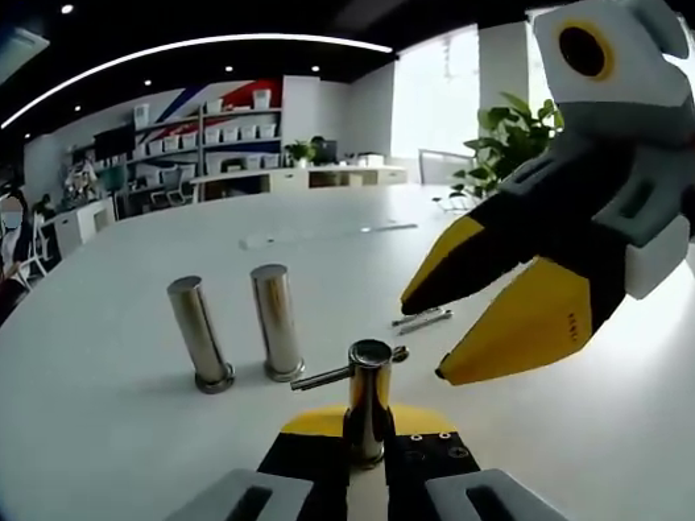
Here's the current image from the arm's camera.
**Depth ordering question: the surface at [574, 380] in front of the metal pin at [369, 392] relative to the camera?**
No.

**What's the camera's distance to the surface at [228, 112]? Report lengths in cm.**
Approx. 417.0 cm.

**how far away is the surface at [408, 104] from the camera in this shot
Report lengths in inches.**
Approx. 147.5 in.

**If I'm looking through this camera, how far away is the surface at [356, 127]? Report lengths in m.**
Approx. 5.146 m.

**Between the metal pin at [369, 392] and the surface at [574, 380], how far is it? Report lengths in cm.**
Approx. 16.0 cm.

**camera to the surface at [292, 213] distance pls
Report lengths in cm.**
Approx. 59.3 cm.

